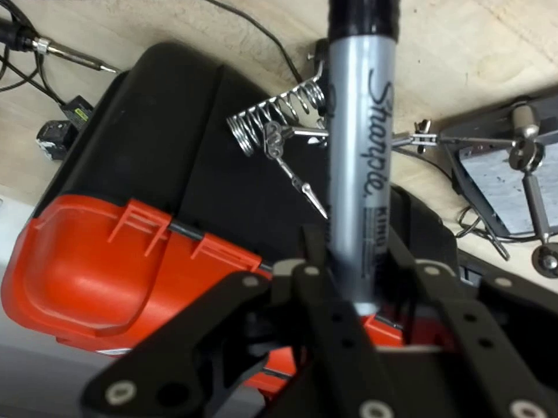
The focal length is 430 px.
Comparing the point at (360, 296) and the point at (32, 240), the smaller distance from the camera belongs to the point at (360, 296).
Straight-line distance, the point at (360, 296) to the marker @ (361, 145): 5 centimetres.
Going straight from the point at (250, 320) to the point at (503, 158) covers 33 centimetres.
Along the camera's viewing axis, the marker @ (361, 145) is 13 centimetres out.
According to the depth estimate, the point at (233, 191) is 30 centimetres from the camera.
